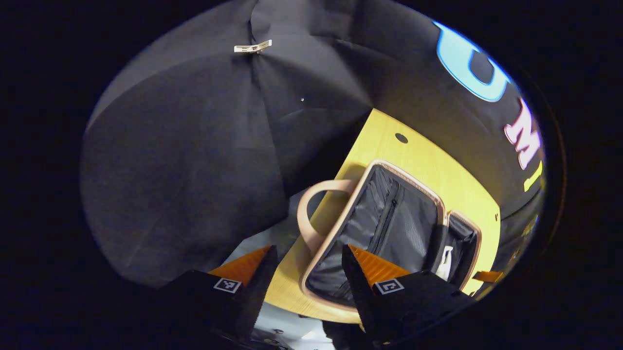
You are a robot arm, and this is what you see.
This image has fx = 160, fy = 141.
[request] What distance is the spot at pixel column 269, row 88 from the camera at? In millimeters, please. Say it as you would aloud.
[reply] three hundred seventy-seven millimetres
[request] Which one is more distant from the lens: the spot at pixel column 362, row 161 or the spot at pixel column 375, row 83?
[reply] the spot at pixel column 375, row 83
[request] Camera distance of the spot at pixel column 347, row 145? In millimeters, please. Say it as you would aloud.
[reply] eight hundred forty-nine millimetres
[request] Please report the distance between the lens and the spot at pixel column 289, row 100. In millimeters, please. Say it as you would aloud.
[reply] four hundred eighty-four millimetres
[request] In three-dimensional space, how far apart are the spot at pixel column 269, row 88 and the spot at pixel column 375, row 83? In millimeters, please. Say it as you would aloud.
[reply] three hundred seventy-seven millimetres
